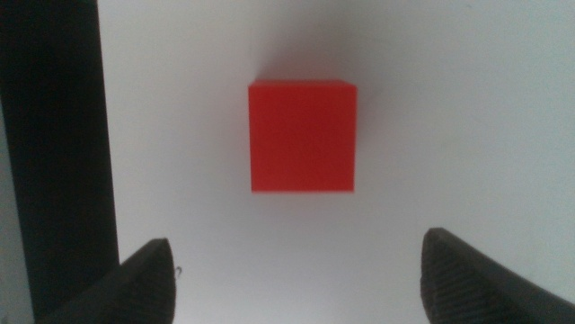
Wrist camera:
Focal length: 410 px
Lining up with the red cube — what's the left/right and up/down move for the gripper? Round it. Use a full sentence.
Aiming the tool tip at the red cube without moving forward requires 0 cm to the right and 2 cm up.

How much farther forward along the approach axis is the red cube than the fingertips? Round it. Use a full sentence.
In the gripper's forward direction, the gap from the tips to the red cube measures 7 cm.

